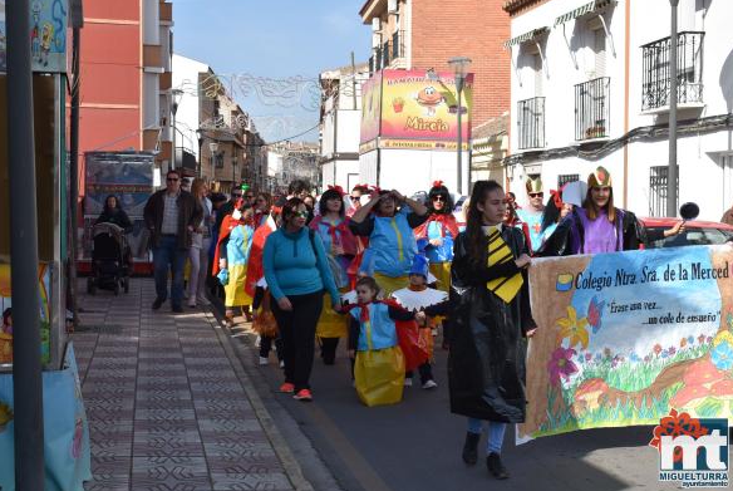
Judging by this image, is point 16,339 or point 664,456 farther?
point 664,456

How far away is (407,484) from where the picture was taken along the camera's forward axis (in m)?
6.86

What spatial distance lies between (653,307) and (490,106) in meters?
37.2

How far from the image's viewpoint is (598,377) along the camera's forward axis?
7.47 meters

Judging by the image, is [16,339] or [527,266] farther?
[527,266]

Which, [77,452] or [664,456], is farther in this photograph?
[664,456]

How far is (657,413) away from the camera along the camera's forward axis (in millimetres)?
7468

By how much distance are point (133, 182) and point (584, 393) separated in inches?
667

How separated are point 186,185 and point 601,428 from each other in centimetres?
979

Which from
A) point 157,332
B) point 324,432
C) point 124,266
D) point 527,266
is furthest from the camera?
point 124,266

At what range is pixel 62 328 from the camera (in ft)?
19.5

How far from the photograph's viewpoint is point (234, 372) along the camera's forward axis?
419 inches

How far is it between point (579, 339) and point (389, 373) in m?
2.43

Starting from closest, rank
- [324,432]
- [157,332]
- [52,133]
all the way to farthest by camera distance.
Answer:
[52,133], [324,432], [157,332]

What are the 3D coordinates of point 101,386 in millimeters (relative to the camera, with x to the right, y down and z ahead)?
(-2217, 1174, 9653)

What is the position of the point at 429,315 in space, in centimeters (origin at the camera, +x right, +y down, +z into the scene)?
(51, 57, 932)

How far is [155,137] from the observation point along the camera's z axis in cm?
4382

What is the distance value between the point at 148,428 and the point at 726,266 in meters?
4.03

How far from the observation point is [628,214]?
8.51 meters

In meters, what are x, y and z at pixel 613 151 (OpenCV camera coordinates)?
(5.11, -1.95, 23.94)

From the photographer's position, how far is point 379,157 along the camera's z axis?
34973 mm

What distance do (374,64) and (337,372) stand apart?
4252 cm

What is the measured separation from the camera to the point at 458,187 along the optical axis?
2829 centimetres
